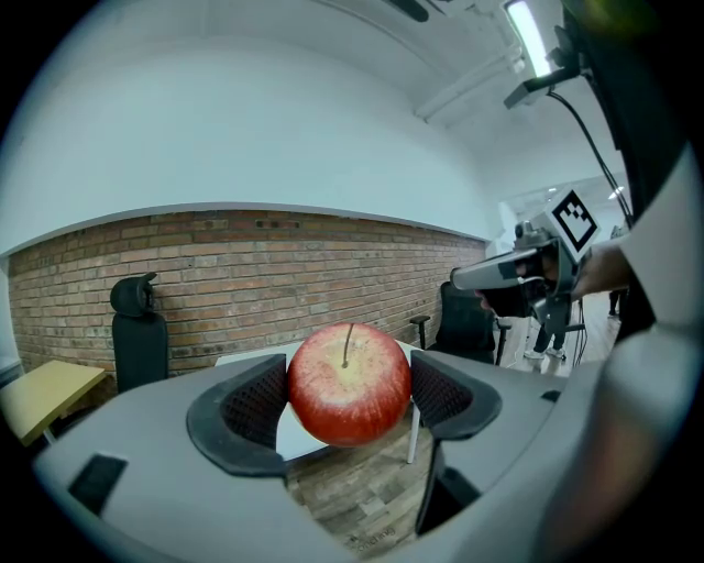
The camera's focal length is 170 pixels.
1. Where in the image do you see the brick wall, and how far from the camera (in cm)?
(275, 275), 76.0 centimeters
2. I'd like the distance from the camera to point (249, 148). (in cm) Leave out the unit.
55.3
